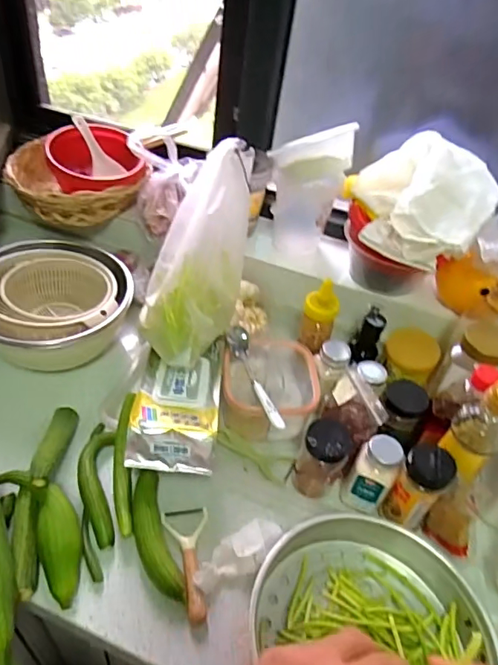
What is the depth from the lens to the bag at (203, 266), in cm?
73.7
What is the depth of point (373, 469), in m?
0.632
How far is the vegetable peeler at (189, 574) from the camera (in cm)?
61.0
